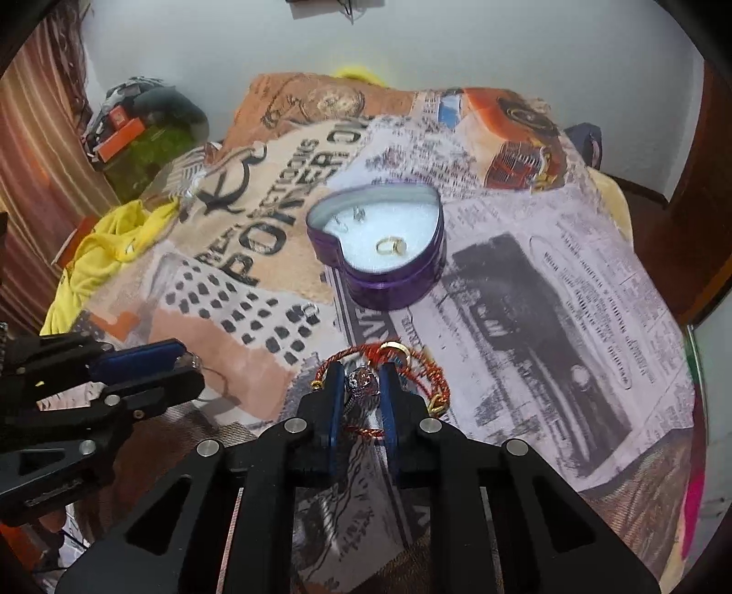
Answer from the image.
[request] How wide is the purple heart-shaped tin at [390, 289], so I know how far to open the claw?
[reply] Around 9.3 cm.
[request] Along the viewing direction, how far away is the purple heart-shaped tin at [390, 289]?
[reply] Around 16.3 cm.
